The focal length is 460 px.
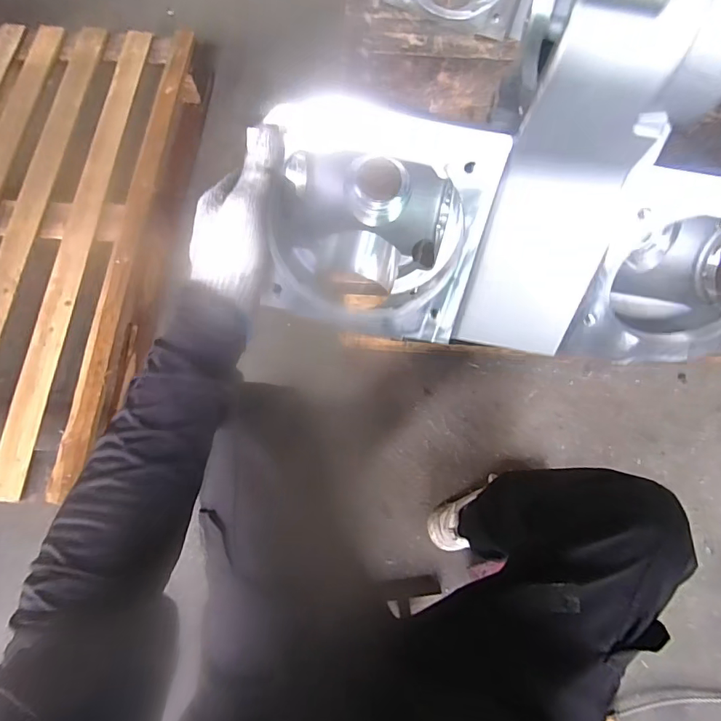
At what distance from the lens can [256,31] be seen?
4.561 feet

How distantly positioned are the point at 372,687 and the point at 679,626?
71.3 cm

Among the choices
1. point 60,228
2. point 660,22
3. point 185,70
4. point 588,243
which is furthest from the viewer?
point 185,70

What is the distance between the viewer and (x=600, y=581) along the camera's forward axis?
19.26 inches

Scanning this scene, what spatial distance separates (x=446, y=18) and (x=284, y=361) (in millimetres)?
656

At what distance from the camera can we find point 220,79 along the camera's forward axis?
1.211 metres

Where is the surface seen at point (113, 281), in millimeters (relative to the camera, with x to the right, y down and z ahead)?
(-493, -162, 915)

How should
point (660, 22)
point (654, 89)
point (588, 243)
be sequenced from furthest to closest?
point (588, 243), point (654, 89), point (660, 22)

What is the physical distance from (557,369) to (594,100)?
77.8cm

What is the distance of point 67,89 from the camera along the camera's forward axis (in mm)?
1047

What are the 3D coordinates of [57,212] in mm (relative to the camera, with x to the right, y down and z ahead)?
(-634, -313, 951)

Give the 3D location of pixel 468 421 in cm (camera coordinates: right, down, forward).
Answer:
(23.2, 12.6, 96.9)

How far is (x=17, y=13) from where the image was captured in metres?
1.239

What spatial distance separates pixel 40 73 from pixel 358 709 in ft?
4.619

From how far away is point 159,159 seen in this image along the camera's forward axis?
3.285 ft

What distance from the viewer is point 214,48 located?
120.8 cm

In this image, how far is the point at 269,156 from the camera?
32.2 centimetres

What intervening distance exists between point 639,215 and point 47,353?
966 mm

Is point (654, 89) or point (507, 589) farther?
point (507, 589)

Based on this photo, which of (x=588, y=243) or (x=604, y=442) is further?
(x=604, y=442)

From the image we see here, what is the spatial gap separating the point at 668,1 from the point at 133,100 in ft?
3.824

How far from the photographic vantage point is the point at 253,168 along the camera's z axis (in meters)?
0.320
